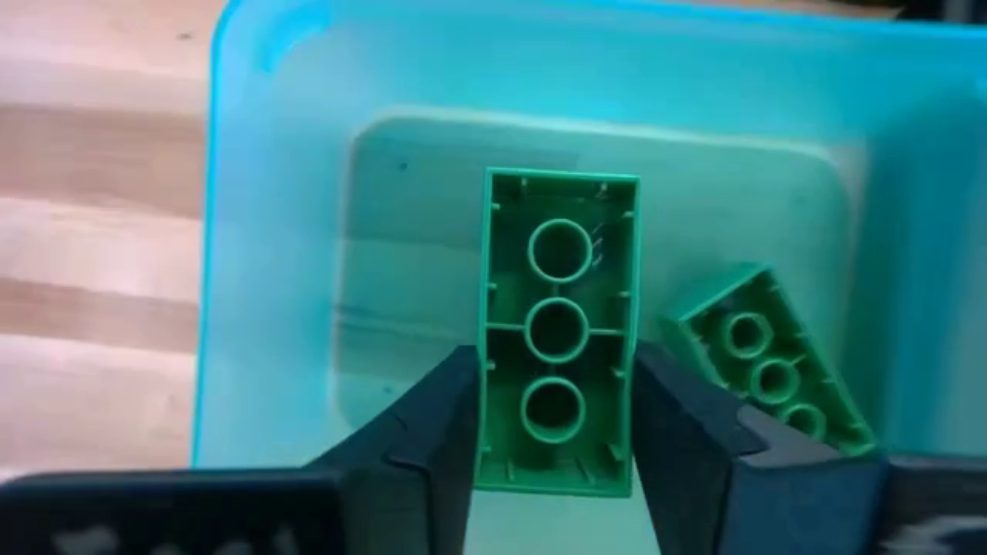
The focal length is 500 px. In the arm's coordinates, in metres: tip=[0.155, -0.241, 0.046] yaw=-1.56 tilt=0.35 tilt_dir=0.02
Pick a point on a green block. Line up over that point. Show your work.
Green block: pixel (559, 315)
Where the gripper would land: (551, 363)
Error right in the image: about 0.000 m
Error up in the image: about 0.011 m
Image right, in the arm's axes = (cos(yaw), sin(yaw)) = (cos(-1.56), sin(-1.56)) = (0.011, -1.000)
Image up, in the arm's axes = (-sin(yaw), cos(yaw)) = (1.000, 0.011)
Move = error right * image right + error up * image up = 0.000 * (0.011, -1.000) + 0.011 * (1.000, 0.011) = (0.011, 0.000) m
Target = tip + move = (0.155, -0.241) + (0.011, 0.000) = (0.166, -0.241) m
Distance to move = sqrt(0.011^2 + 0.000^2) = 0.011 m
Lined up before the move (within 0.02 m)? 0.011 < 0.02, so yes
